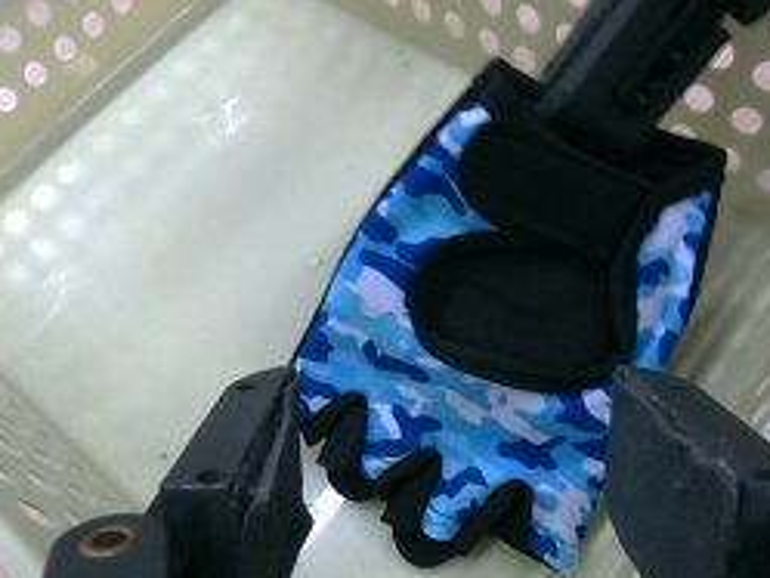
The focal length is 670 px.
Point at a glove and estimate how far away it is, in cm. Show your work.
Pixel: (514, 282)
Edge pixels: (397, 545), (576, 148)
Size in pixels = √((576 - 397)² + (545 - 148)²) = 435 px
True size ≈ 10.9 cm
Depth = focal length · true size / size in pixels = 670 · 10.9 / 435 = 16.8 cm
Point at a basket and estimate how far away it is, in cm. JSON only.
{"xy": [63, 190], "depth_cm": 25.4}
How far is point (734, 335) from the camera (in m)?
0.206
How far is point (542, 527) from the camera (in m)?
0.172
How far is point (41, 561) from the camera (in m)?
0.122
